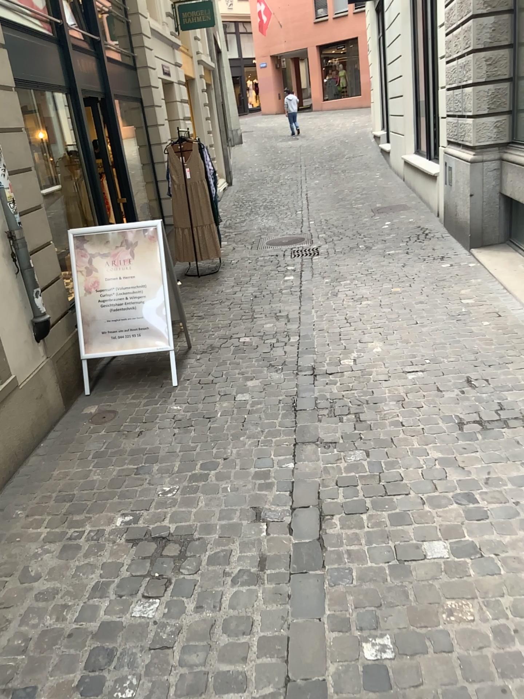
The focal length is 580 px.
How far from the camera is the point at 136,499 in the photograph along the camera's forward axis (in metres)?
2.77

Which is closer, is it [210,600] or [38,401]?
[210,600]

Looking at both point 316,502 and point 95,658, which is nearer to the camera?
point 95,658

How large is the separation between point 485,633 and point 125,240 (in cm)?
323

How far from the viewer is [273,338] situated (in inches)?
184

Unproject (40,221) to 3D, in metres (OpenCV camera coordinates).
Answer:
(-1.39, -0.76, 3.68)

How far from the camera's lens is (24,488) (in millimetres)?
2947

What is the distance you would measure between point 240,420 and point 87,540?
1178 mm

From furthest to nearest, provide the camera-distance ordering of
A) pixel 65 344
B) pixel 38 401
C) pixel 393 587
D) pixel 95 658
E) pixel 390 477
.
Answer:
pixel 65 344 > pixel 38 401 > pixel 390 477 > pixel 393 587 > pixel 95 658

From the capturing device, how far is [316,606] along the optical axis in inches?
79.4

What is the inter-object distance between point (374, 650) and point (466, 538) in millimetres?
646

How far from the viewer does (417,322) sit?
4633 mm

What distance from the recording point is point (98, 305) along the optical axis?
4094mm

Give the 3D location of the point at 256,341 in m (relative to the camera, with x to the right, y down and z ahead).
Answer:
(-0.03, 0.00, 4.67)

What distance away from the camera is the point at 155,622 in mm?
2031

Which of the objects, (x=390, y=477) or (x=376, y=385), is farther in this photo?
(x=376, y=385)

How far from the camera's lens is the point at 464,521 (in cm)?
232

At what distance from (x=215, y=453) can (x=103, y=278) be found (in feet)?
5.50

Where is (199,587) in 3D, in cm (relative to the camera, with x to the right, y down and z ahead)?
(-23, 91, 217)

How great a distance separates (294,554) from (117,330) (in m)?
2.31

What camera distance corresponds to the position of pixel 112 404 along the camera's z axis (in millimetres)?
3859

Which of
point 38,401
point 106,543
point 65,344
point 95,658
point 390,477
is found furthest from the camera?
point 65,344

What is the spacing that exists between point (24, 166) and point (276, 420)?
213 cm
